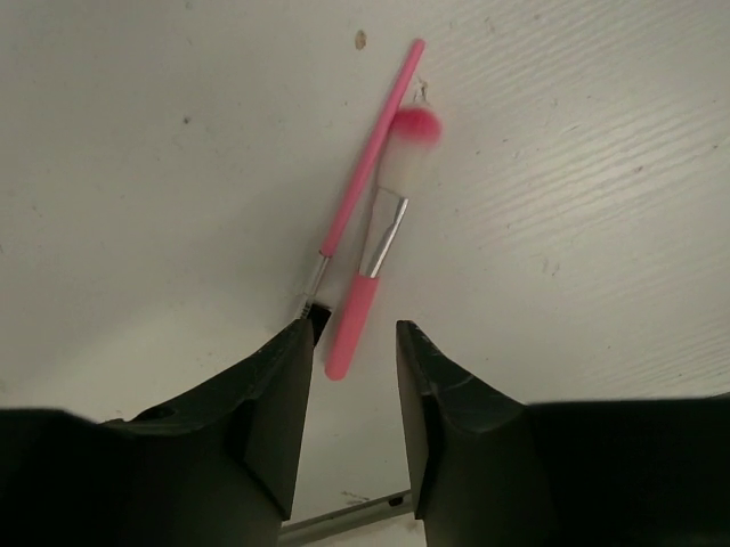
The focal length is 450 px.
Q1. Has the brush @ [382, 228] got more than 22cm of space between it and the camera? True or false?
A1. False

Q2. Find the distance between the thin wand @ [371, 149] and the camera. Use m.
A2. 0.16m

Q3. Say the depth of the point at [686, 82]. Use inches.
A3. 6in

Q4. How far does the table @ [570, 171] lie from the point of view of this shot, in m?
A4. 0.16m

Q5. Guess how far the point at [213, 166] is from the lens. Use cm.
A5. 17cm

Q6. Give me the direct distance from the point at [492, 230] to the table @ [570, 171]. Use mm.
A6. 35mm

